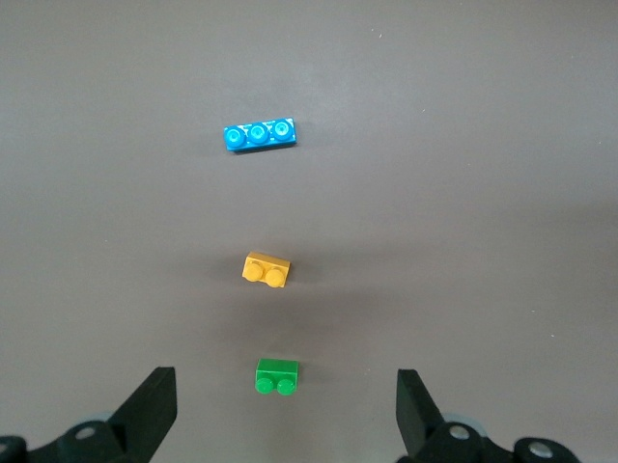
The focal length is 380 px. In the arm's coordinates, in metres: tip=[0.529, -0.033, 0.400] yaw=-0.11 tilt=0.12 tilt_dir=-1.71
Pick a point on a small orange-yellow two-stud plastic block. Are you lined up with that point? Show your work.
Small orange-yellow two-stud plastic block: pixel (266, 269)
Spot straight below the gripper: (305, 222)
Error right in the picture ≈ -0.056 m
Error up in the picture ≈ -0.059 m
Picture right, in the arm's axes = (cos(yaw), sin(yaw)) = (cos(-0.11), sin(-0.11)) = (0.994, -0.110)
Picture up, in the arm's axes = (-sin(yaw), cos(yaw)) = (0.110, 0.994)
Move = error right × picture right + error up × picture up = -0.056 × (0.994, -0.110) + (-0.059) × (0.110, 0.994) = (-0.062, -0.052) m
Target = tip + move = (0.529, -0.033) + (-0.062, -0.052) = (0.467, -0.085) m
Length of the move = √((-0.062)² + (-0.052)²) = 0.081 m
Lined up (within 0.02 m)? 0.081 ≥ 0.02, so no
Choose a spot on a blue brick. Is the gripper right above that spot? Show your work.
Blue brick: pixel (268, 134)
Spot straight below the gripper: (305, 222)
Error right in the picture ≈ -0.044 m
Error up in the picture ≈ 0.126 m
Picture right, in the arm's axes = (cos(yaw), sin(yaw)) = (cos(-0.11), sin(-0.11)) = (0.994, -0.110)
Picture up, in the arm's axes = (-sin(yaw), cos(yaw)) = (0.110, 0.994)
Move = error right × picture right + error up × picture up = -0.044 × (0.994, -0.110) + 0.126 × (0.110, 0.994) = (-0.030, 0.130) m
Target = tip + move = (0.529, -0.033) + (-0.030, 0.130) = (0.499, 0.097) m
Length of the move = √((-0.030)² + 0.130²) = 0.133 m
Lined up (within 0.02 m)? 0.133 ≥ 0.02, so no
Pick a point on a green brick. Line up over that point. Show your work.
Green brick: pixel (277, 375)
Spot straight below the gripper: (305, 222)
Error right in the picture ≈ -0.047 m
Error up in the picture ≈ -0.228 m
Picture right, in the arm's axes = (cos(yaw), sin(yaw)) = (cos(-0.11), sin(-0.11)) = (0.994, -0.110)
Picture up, in the arm's axes = (-sin(yaw), cos(yaw)) = (0.110, 0.994)
Move = error right × picture right + error up × picture up = -0.047 × (0.994, -0.110) + (-0.228) × (0.110, 0.994) = (-0.072, -0.221) m
Target = tip + move = (0.529, -0.033) + (-0.072, -0.221) = (0.457, -0.254) m
Length of the move = √((-0.072)² + (-0.221)²) = 0.232 m
Already lined up (within 0.02 m)? 0.232 ≥ 0.02, so no
